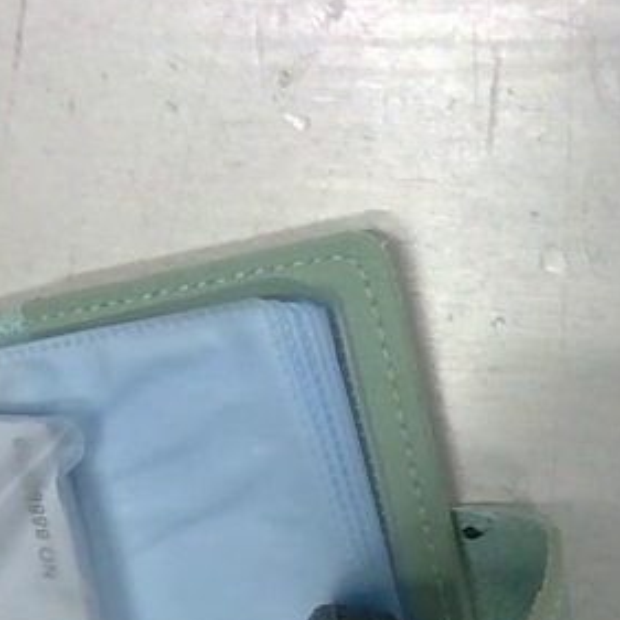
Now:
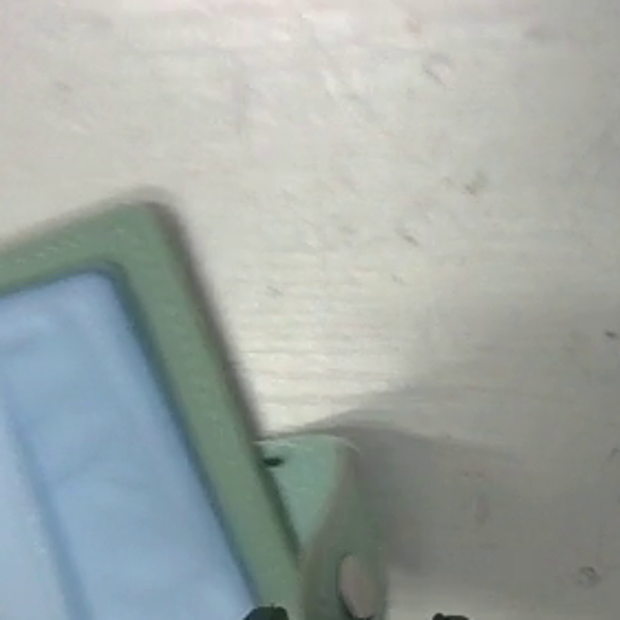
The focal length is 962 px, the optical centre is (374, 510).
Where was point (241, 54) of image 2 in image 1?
[503, 51]
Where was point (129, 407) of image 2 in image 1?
[308, 441]
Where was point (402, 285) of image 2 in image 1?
out of view
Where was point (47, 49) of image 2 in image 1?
[273, 32]
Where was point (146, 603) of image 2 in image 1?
out of view
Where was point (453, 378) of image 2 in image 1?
out of view
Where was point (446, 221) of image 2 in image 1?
out of view
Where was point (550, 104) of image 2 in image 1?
out of view
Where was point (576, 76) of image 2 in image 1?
out of view
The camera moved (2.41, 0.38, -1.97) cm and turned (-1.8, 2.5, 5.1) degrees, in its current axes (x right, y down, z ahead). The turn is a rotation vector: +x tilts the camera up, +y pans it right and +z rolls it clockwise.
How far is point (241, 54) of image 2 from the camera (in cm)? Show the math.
In image 1: (503, 51)
Lens distortion: small
Without the rotation = (503, 51) rotated by (1.8, -2.5, -5.1) degrees = (419, 7)
Parallax in x = 419 - 241 = 178 px
Pixels from centre = 419 - 374 = 45 px
Depth = (focal length * move right - pixels from centre * move ahead) / parallax = (962 * 2.41 - 45 * (-1.97)) / 178 = (2318.42 - (-88.65)) / 178 = 2407.07 / 178 = 13.5 cm
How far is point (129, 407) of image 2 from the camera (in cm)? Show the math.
In image 1: (308, 441)
Lens distortion: small
Without the rotation = (308, 441) rotated by (1.8, -2.5, -5.1) degrees = (258, 418)
Parallax in x = 258 - 129 = 129 px
Pixels from centre = 258 - 374 = -116 px
Depth = (focal length * move right - pixels from centre * move ahead) / parallax = (962 * 2.41 - (-116) * (-1.97)) / 129 = (2318.42 - 228.52) / 129 = 2089.9 / 129 = 16.2 cm
